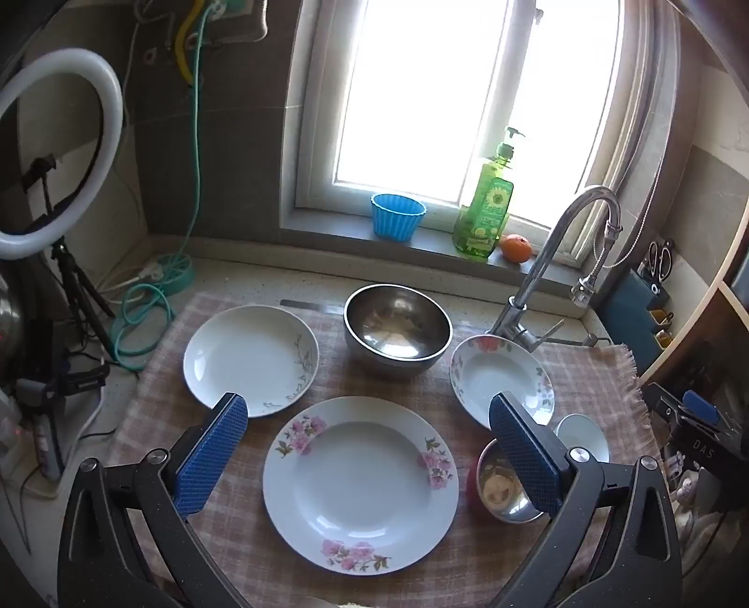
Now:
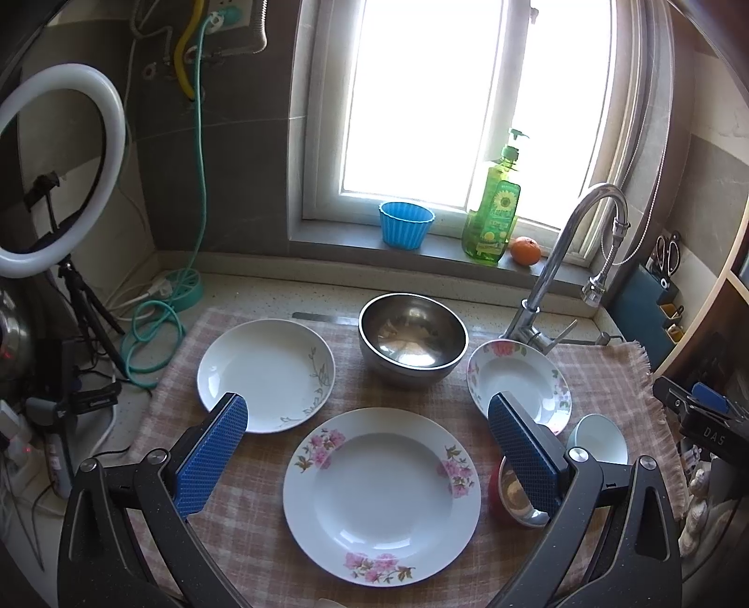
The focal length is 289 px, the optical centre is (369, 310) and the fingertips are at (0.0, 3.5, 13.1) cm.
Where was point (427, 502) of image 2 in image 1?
[405, 493]
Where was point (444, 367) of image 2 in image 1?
[428, 359]
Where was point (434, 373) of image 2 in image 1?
[417, 364]
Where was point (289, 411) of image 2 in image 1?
[272, 397]
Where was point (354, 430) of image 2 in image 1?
[335, 418]
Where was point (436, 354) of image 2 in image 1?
[419, 346]
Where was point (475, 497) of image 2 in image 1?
[453, 490]
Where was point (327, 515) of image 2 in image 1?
[306, 501]
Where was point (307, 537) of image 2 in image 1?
[286, 523]
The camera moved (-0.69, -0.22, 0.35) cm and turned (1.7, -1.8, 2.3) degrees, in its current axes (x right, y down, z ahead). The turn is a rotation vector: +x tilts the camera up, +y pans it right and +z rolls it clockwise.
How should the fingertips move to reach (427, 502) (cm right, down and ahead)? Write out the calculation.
Same point in image 1: (405, 493)
Lens distortion: too large to triangulate
Estimated depth ≈ 25.2 cm
Right of the camera ≈ 6.1 cm
Down from the camera ≈ 20.3 cm
From the fingertips = (right, down, depth) − fingertips = (6.1, 20.3, 25.2) − (0.0, 3.5, 13.1) = (6.1, 16.8, 12.1) cm
If I closed now, would that point be between the fingertips? no
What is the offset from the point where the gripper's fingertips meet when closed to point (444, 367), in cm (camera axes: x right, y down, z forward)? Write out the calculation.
Same point in image 1: (428, 359)
Lens distortion: small
With the camera's turn undone = (428, 359) rotated by (-1.7, 1.8, -2.3) degrees = (440, 366)
Parallax in x = 440 − 444 = -4 px, too small to triangulate
Estimated depth ≈ 31.9 cm
Right of the camera ≈ 8.7 cm
Down from the camera ≈ 6.5 cm
From the fingertips = (right, down, depth) − fingertips = (8.7, 6.5, 31.9) − (0.0, 3.5, 13.1) = (8.7, 3.0, 18.8) cm
If I closed now, would that point be between the fingertips? no
